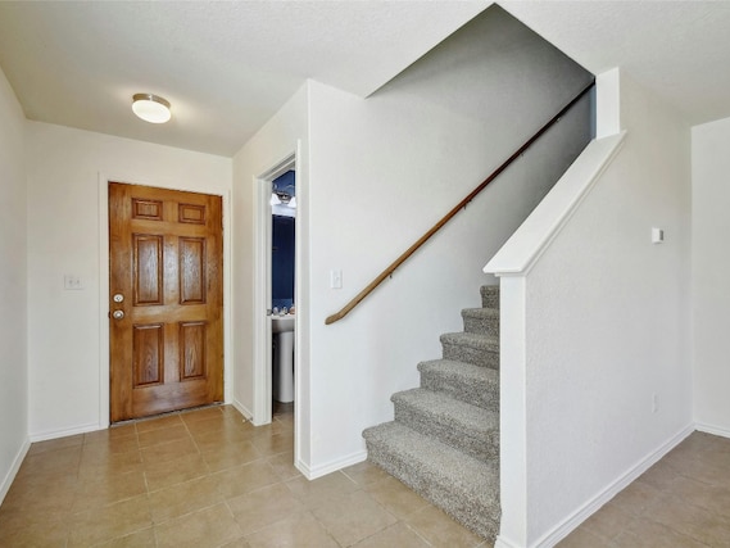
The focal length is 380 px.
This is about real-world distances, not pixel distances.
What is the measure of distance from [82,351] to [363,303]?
7.44 ft

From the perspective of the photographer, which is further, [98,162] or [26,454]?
[98,162]

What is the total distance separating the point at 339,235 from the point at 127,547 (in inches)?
69.9

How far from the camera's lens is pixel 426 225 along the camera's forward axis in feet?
8.73

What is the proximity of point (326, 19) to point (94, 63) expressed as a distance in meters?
1.33

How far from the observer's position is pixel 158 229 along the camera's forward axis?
130 inches

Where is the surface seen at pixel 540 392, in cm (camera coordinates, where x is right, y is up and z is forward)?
(73, -49, 157)

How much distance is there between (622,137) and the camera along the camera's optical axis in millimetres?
2000

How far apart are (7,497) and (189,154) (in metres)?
2.63

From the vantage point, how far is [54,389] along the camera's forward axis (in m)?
2.89

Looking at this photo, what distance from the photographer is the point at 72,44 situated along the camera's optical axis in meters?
1.91

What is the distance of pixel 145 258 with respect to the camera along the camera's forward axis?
3.26 meters

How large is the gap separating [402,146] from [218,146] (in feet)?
5.64

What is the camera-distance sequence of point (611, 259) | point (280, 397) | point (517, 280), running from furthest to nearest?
point (280, 397)
point (611, 259)
point (517, 280)

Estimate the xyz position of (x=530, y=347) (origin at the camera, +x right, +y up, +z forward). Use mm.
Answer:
(662, -292, 1516)

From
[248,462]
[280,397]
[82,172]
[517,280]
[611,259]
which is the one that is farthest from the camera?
[280,397]

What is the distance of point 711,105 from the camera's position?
95.8 inches

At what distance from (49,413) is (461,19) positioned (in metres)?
3.66

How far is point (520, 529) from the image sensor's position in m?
1.52

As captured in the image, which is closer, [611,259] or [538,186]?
[611,259]

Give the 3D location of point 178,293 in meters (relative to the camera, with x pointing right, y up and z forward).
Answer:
(-1.61, -0.17, 3.38)

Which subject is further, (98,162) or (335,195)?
(98,162)

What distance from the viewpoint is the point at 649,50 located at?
71.3 inches
